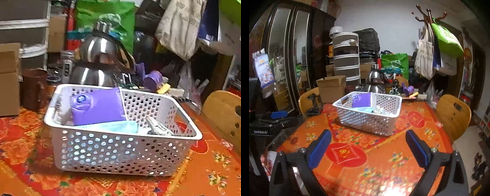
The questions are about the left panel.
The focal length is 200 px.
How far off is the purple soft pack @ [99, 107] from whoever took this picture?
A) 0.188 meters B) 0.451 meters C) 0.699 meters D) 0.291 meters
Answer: B
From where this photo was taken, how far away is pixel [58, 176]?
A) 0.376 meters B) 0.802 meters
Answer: A
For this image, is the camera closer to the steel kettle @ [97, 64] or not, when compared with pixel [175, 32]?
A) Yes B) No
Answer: A
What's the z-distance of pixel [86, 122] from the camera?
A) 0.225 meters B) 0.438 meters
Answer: B
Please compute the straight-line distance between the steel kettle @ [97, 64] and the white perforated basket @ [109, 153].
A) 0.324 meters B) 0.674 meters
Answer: A
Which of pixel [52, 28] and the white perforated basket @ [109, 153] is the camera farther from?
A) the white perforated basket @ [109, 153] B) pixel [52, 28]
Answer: B
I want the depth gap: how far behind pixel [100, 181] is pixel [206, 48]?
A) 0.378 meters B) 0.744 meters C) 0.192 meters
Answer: B
